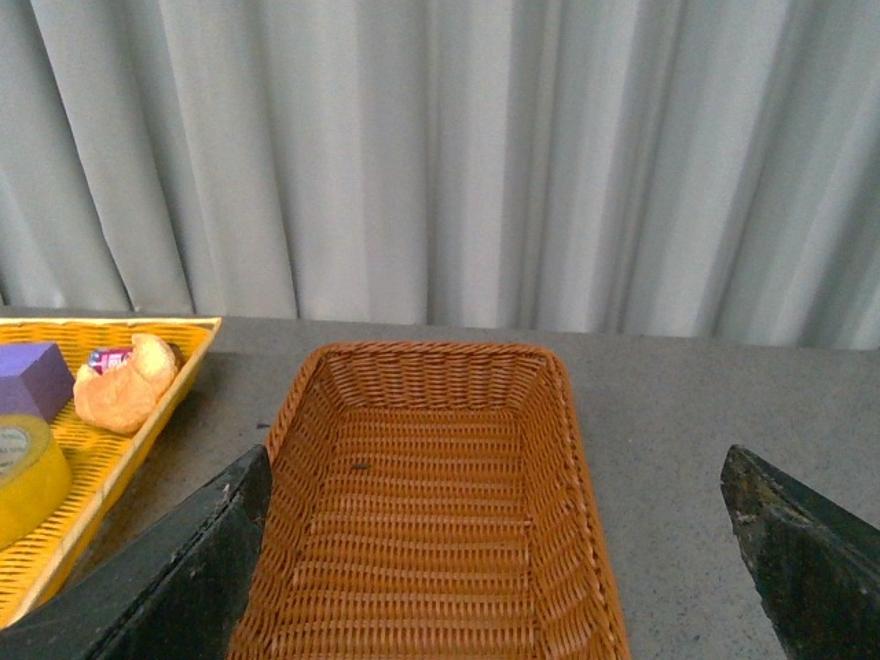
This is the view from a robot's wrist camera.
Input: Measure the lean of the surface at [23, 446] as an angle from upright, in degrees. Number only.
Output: 83
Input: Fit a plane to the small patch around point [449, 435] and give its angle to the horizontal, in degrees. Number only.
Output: 1
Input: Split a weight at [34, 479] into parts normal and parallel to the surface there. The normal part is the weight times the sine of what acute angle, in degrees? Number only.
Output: 3
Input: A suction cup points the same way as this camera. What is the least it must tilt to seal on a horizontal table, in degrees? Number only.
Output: 61
